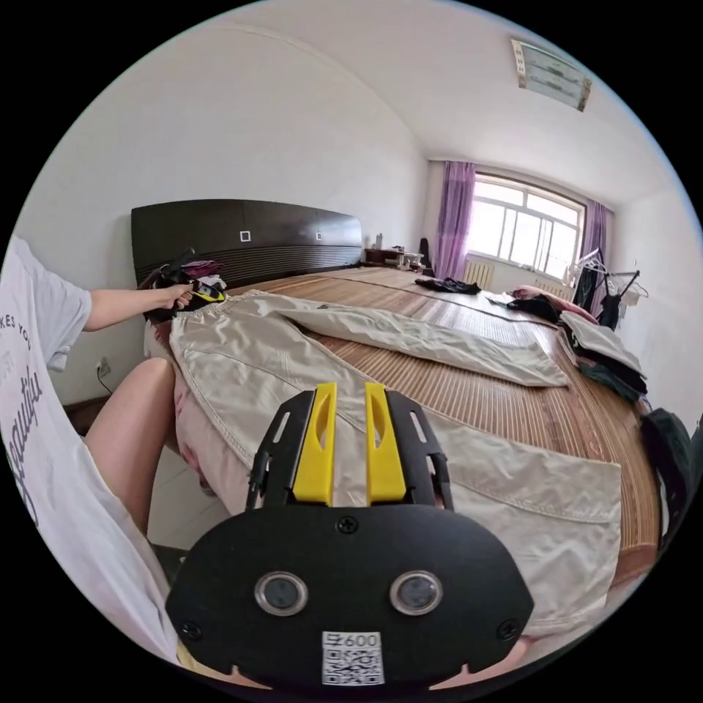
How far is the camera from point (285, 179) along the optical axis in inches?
47.23

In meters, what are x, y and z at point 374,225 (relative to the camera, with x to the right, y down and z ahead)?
(0.309, -1.708, 2.278)

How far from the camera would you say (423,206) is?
124.95 inches

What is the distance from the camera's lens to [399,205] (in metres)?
2.547

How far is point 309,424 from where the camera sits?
85 millimetres

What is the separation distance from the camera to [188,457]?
0.305m

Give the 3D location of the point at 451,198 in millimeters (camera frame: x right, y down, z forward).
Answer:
(1869, -2984, 2825)

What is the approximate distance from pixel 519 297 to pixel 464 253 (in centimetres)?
271.1

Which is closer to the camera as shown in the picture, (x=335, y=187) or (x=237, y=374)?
(x=237, y=374)

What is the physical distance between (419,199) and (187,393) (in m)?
4.338

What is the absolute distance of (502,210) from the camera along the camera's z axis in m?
2.548

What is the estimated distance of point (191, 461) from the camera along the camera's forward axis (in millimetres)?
303

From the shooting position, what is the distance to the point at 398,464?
0.067m

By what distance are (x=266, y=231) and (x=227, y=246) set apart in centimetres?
33.0

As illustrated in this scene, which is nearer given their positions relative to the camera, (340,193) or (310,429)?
(310,429)

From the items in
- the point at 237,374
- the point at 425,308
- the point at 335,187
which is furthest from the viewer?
the point at 335,187

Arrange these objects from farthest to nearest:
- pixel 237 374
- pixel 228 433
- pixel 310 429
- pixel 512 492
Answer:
pixel 237 374
pixel 228 433
pixel 512 492
pixel 310 429

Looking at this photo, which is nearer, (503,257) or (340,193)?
(340,193)

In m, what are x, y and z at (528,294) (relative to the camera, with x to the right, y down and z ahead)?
(1.180, -0.437, 1.016)

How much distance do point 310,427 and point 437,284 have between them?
4.299 ft

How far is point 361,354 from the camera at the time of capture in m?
0.464

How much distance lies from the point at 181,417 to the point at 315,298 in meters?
0.671

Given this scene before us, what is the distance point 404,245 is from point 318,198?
2.006 metres
